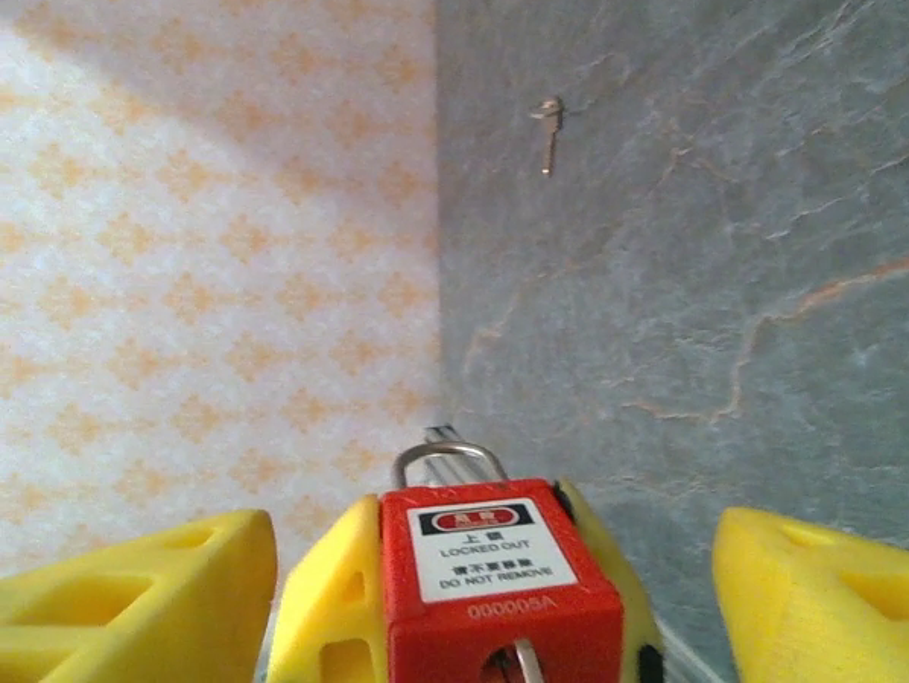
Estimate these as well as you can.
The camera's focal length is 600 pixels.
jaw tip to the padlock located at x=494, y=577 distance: 13 mm
